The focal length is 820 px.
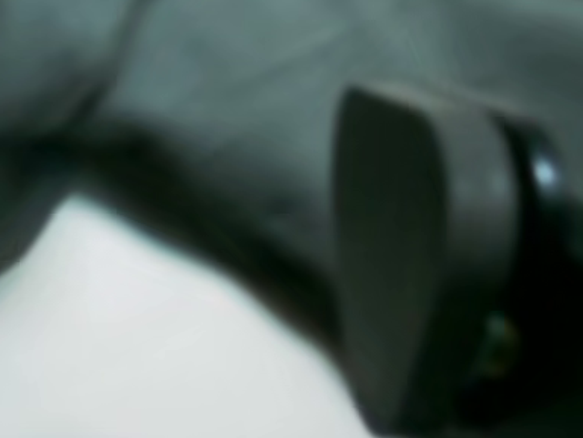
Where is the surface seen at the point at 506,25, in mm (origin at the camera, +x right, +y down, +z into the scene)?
(60, -56, 250)

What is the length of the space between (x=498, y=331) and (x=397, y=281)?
0.011 metres

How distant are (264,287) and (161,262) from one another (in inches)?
1.25

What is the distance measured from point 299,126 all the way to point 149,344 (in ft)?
0.239

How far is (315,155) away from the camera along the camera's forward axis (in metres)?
0.218

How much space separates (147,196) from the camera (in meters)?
0.234

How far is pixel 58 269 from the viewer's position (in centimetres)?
22.0

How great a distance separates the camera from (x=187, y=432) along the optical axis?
229 millimetres

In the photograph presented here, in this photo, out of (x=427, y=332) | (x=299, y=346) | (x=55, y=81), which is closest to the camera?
(x=427, y=332)

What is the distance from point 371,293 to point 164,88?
11.8 centimetres

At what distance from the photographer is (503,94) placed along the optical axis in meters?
0.255

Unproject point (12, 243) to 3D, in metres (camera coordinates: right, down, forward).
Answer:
(-0.076, 0.007, 0.215)

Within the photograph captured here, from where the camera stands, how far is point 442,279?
8.2cm

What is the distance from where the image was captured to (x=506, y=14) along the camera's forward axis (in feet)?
0.820

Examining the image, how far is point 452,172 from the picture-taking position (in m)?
0.081

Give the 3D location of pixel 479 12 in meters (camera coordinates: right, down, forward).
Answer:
(0.052, -0.059, 0.247)

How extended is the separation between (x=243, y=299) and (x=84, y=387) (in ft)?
0.172

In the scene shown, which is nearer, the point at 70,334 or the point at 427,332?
the point at 427,332

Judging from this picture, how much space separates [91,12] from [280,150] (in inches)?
2.37

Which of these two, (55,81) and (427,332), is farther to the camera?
(55,81)

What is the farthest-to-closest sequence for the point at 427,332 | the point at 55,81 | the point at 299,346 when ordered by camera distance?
the point at 299,346 > the point at 55,81 > the point at 427,332

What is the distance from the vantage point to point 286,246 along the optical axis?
0.231 meters
